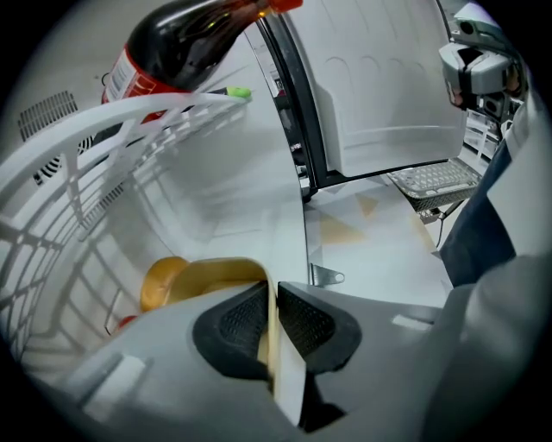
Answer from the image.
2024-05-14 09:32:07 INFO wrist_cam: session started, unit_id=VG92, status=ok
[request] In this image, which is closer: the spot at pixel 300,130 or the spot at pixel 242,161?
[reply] spot at pixel 300,130
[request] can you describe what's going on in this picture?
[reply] a gripper with black fingertips is at a yellowish, open-topped object inside what looks like a white fridge with its door open. there's a bottle of dark drink with a red label and cap at the top, and a white slatted rack or basket on the left. part of some robot-looking equipment shows at the right edge.
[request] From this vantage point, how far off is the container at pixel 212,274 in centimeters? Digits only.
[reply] 13.0
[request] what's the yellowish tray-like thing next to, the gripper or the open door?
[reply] it's next to the gripper, right by its black fingertips.
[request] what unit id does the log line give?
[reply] it's VG92
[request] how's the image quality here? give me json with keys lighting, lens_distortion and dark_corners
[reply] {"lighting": "bright", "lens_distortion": "strong fisheye", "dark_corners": true}
